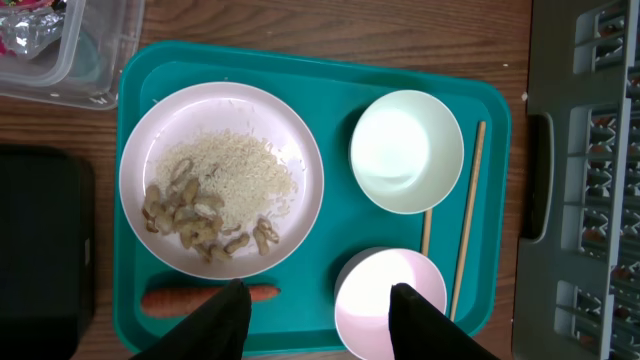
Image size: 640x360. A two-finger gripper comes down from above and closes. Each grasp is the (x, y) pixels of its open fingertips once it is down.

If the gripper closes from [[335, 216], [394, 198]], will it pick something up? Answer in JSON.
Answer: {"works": false, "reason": "slips"}

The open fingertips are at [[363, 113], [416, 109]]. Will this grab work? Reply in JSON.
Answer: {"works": false, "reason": "too_narrow"}

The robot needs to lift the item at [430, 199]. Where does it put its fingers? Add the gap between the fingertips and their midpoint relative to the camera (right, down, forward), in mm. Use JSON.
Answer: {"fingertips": [[395, 85], [396, 151]], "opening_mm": 68, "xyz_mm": [78, -65, 337]}

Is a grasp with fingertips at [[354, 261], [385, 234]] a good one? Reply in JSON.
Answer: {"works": false, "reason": "finger_hits_object"}

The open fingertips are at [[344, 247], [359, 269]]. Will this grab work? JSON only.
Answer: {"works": true}

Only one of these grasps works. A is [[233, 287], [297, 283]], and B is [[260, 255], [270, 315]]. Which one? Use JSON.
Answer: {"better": "A", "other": "blocked"}

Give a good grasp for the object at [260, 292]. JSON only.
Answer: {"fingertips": [[262, 304], [268, 275]]}

